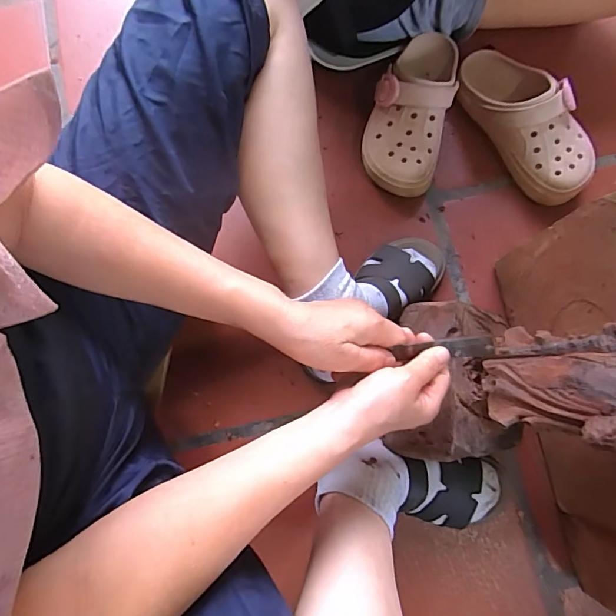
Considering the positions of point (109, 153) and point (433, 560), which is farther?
point (433, 560)

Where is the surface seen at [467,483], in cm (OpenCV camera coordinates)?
(18.4, 20.1, 49.4)

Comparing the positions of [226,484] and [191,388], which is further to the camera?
[191,388]

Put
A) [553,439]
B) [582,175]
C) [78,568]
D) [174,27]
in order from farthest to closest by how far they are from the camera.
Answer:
[582,175] > [553,439] > [174,27] > [78,568]

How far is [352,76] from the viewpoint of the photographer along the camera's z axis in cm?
64.2

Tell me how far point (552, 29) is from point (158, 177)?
0.604 m

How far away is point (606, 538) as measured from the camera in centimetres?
45.9

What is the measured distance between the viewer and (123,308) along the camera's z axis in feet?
1.242

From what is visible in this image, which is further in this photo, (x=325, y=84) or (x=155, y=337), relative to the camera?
(x=325, y=84)

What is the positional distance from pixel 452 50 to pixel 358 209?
26.8 centimetres

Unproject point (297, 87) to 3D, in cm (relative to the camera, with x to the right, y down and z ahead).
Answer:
(-1.0, -20.3, 39.6)

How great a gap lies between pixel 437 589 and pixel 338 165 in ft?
1.922

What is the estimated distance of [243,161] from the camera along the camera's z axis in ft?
1.392

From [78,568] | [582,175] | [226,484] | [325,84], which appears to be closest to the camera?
[78,568]

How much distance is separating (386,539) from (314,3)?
2.008 feet

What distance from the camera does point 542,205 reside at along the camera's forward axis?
59.8cm

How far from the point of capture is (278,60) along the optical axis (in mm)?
390

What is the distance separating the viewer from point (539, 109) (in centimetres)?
54.6

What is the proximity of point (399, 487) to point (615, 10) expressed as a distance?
0.677m

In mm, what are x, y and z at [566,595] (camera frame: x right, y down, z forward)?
(315, 350, 523)

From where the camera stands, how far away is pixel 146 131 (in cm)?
37.4

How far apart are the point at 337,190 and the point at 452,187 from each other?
0.559 feet

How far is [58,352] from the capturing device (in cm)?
29.7
